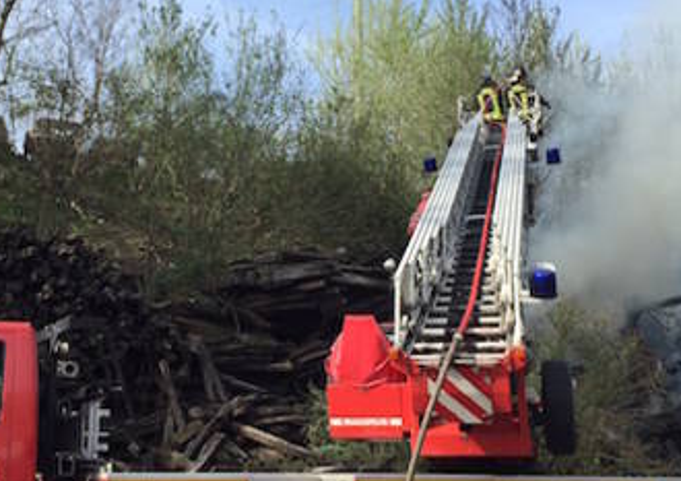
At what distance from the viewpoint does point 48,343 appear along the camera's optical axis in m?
7.35

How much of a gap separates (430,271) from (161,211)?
22.3 feet

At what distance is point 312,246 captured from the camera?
56.5 feet

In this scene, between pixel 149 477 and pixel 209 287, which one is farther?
pixel 209 287

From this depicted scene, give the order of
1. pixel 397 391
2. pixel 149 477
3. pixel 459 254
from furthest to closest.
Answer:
1. pixel 459 254
2. pixel 397 391
3. pixel 149 477

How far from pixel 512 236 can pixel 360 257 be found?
7301mm

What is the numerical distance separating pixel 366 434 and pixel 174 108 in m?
9.40

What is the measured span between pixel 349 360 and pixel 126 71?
404 inches

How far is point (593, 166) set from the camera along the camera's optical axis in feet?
64.6

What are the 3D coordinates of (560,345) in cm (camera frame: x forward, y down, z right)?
(1481, 155, 326)

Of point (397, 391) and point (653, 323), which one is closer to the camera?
point (397, 391)

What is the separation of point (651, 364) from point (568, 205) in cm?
473

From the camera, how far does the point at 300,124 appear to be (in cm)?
1757

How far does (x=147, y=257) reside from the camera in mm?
15665

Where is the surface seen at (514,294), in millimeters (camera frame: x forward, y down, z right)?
(8897, 476, 1564)

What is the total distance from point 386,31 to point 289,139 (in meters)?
7.47

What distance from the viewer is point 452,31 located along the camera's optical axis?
22.2 m

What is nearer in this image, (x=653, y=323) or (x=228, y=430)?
(x=228, y=430)

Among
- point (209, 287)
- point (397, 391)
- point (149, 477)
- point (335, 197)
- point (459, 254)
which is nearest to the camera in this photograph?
point (149, 477)

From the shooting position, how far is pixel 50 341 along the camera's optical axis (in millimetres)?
7280

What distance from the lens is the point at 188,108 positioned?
16166 millimetres

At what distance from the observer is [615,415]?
46.4 feet

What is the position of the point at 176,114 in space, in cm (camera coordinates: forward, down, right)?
(1621, -213, -277)
